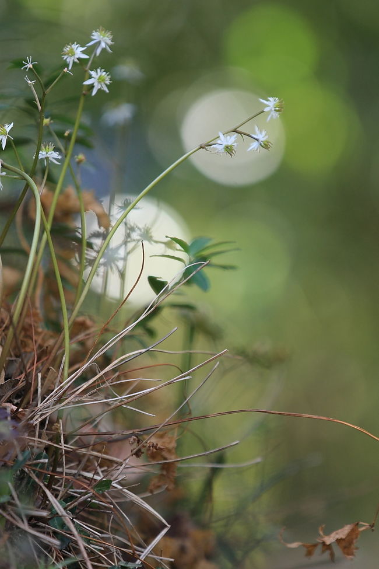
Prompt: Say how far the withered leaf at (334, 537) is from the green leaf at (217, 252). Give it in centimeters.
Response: About 13.3 centimeters.

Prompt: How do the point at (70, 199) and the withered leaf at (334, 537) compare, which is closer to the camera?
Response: the withered leaf at (334, 537)

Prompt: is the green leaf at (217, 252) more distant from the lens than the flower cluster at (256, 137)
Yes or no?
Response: yes

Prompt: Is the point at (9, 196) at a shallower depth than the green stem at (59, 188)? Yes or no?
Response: no

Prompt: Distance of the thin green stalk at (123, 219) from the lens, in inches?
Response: The depth is 8.3 inches.

